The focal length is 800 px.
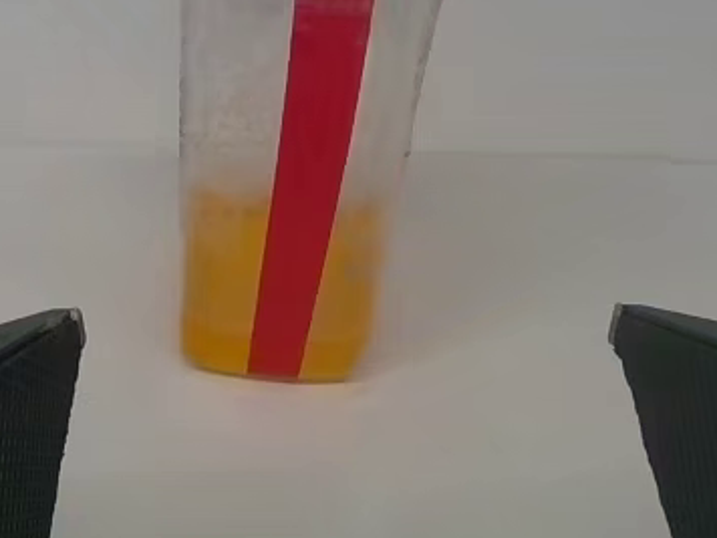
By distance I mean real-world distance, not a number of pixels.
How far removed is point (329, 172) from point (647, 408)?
7.0cm

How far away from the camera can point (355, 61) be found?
135 mm

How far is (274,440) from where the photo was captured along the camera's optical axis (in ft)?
0.52

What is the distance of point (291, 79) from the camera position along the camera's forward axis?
13.5 cm

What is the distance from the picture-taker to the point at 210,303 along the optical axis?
160mm

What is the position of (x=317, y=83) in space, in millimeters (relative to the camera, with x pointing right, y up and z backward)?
(-7, 32, -136)

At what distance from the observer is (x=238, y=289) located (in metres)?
0.16

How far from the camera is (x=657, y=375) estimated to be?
9.7 centimetres

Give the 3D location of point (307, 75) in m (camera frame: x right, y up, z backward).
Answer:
(-0.009, 0.033, -0.135)

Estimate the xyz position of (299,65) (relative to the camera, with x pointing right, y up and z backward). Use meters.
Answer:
(-0.010, 0.034, -0.134)

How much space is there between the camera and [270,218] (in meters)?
0.15

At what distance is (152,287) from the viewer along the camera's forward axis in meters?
0.19

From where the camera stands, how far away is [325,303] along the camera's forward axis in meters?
0.16

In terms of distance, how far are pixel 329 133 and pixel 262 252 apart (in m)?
0.03
